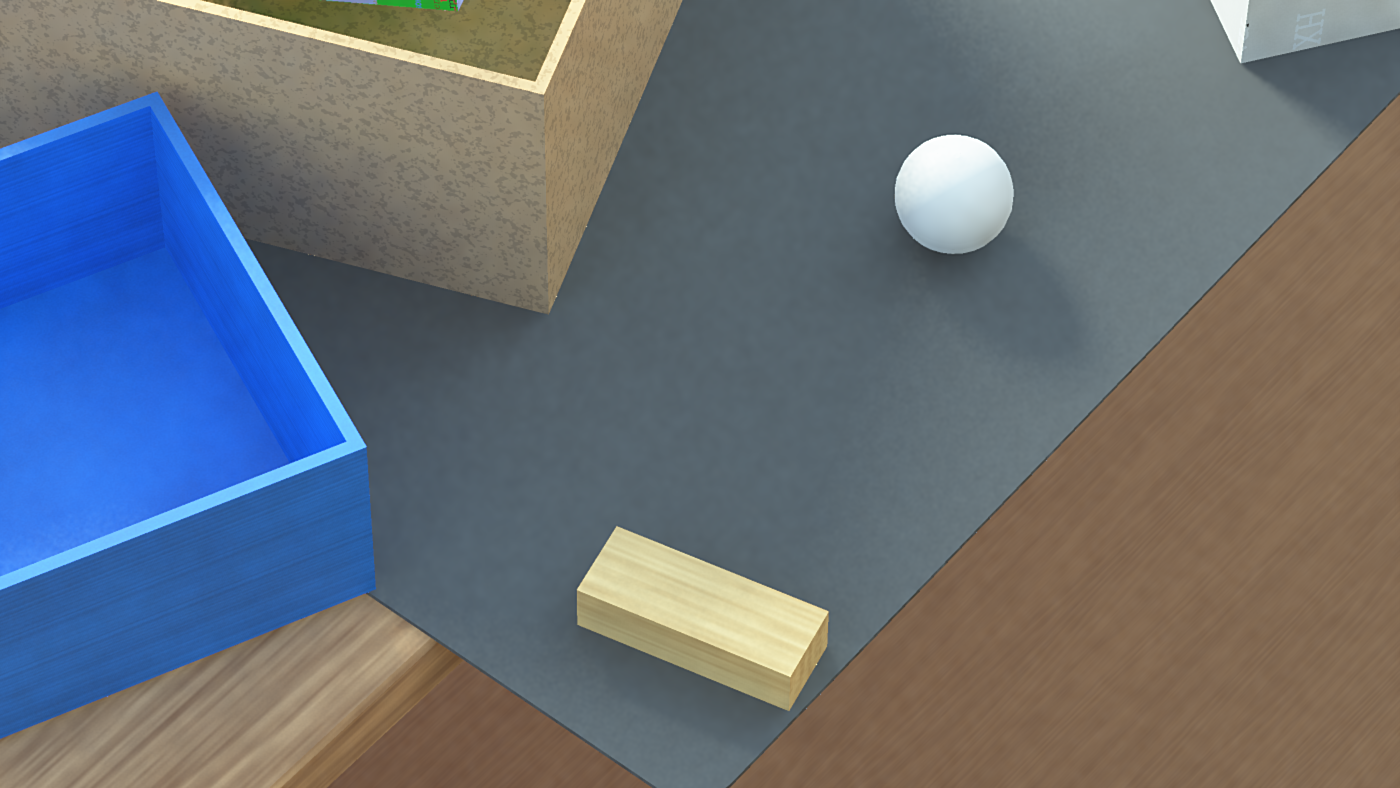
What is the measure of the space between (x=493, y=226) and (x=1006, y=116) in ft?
0.693

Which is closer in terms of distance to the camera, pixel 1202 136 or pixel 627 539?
pixel 627 539

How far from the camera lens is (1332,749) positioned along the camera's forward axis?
8.564ft

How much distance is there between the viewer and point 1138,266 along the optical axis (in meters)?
1.976

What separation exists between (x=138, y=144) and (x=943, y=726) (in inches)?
31.45

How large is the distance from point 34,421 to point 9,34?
0.137 meters

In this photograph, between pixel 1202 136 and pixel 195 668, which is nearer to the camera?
pixel 195 668

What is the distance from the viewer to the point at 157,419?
192.6cm

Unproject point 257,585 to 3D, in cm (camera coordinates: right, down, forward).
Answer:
(-15.0, 6.5, 185.0)

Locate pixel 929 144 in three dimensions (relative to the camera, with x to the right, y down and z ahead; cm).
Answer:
(8.2, -9.0, 196.1)

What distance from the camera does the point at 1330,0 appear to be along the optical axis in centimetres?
202.2

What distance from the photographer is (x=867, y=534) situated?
6.238 ft

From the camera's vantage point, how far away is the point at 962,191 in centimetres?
194.7

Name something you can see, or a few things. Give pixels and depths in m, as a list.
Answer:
- block (702, 618): 1.853 m

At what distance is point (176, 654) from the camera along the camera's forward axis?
1.858 metres

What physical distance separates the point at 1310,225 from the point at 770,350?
0.909 meters

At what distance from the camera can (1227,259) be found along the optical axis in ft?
6.492
